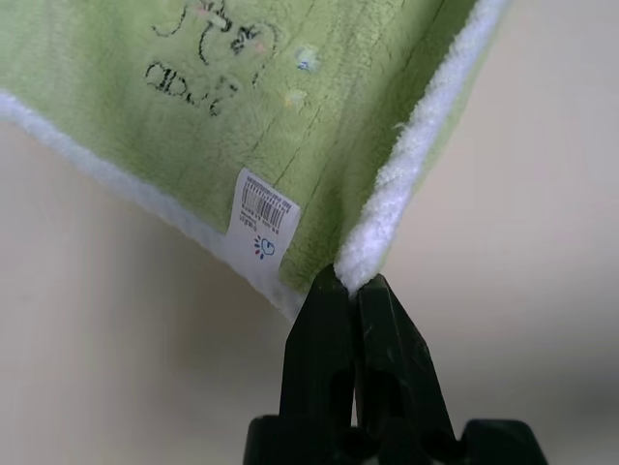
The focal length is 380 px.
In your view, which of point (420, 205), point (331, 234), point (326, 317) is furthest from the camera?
point (420, 205)

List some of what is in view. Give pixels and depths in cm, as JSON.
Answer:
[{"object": "white label", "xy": [263, 219], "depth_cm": 14.8}, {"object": "dark embroidered drawing", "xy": [203, 57], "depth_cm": 14.8}]

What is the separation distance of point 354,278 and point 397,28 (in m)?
0.097

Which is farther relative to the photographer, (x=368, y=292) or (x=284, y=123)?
(x=284, y=123)

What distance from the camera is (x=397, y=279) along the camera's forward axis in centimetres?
20.2

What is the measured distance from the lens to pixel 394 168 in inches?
4.48

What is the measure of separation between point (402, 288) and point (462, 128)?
8.8 centimetres

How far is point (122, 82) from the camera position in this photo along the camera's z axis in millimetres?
151

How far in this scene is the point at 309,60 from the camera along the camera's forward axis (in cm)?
14.5

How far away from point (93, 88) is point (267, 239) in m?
0.091

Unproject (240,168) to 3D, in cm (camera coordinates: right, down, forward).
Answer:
(-2.7, -2.7, 15.0)

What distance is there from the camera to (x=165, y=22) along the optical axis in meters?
0.148

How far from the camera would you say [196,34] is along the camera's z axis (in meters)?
0.148

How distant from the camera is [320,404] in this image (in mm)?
70

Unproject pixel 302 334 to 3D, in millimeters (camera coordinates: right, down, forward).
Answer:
(-2, 21, 85)

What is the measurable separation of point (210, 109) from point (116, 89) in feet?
0.125

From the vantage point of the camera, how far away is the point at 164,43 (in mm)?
148

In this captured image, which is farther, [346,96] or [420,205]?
[420,205]
